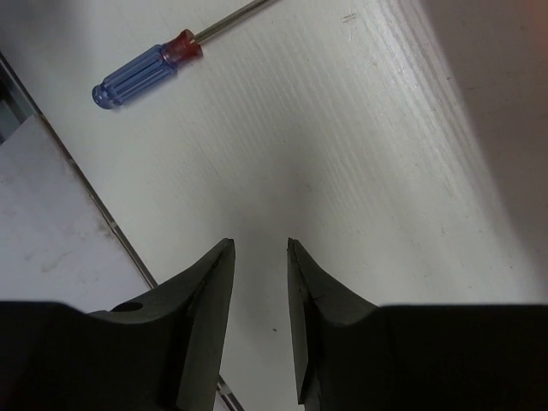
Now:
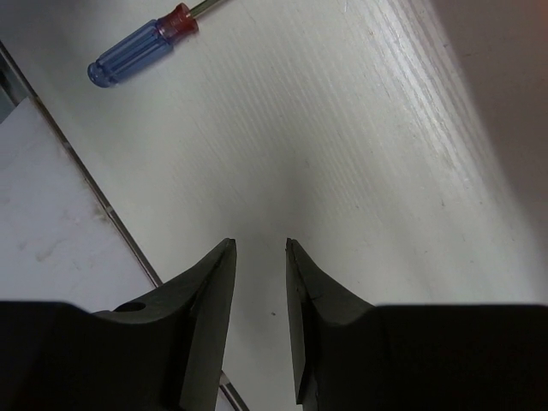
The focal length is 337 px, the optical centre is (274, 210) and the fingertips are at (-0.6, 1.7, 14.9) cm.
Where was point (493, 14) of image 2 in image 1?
[496, 49]
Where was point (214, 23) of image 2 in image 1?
[218, 49]
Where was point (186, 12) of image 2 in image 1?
[190, 38]
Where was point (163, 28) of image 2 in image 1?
[168, 54]
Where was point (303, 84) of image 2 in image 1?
[306, 110]
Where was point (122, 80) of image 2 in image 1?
[127, 103]
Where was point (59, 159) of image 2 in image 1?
[64, 175]
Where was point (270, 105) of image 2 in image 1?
[273, 130]
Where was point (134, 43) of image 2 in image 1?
[138, 67]
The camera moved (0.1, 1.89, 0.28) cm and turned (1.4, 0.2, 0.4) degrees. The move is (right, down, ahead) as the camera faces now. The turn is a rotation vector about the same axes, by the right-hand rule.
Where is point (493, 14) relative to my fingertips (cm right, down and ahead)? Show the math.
Same point in image 1: (496, 49)
Lens distortion: small
With the camera's turn undone = (496, 49) rotated by (-1.4, -0.2, -0.4) degrees = (491, 58)
Parallax in y = 58 − 14 = 44 px
Pixels from centre = 58 − 210 = -152 px
Depth = (focal length × move down − pixels from centre × move ahead) ÷ parallax = (337 × 1.89 − (-152) × 0.28) ÷ 44 = (636.93 − (-42.56)) ÷ 44 = 679.49 ÷ 44 = 15.4 cm
Right of the camera ≈ 10.2 cm
Down from the camera ≈ -9.1 cm
Offset = (right, down, depth) − fingertips = (10.2, -9.1, 15.4) − (-0.6, 1.7, 14.9) = (10.8, -10.8, 0.5) cm
Between the fingers? no
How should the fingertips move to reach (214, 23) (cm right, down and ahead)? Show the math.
Same point in image 1: (218, 49)
Lens distortion: small
With the camera's turn undone = (218, 49) rotated by (-1.4, -0.2, -0.4) degrees = (216, 59)
Parallax in y = 59 − 23 = 36 px
Pixels from centre = 59 − 210 = -151 px
Depth = (focal length × move down − pixels from centre × move ahead) ÷ parallax = (337 × 1.89 − (-151) × 0.28) ÷ 36 = (636.93 − (-42.28)) ÷ 36 = 679.21 ÷ 36 = 18.9 cm
Right of the camera = (x − centre x) × depth ÷ focal length = (214 − 274) × 18.9 ÷ 337 = -3.4 cm
Down from the camera = (y − centre y) × depth ÷ focal length = (23 − 210) × 18.9 ÷ 337 = -10.5 cm
Offset = (right, down, depth) − fingertips = (-3.4, -10.5, 18.9) − (-0.6, 1.7, 14.9) = (-2.8, -12.2, 4.0) cm
Between the fingers? no
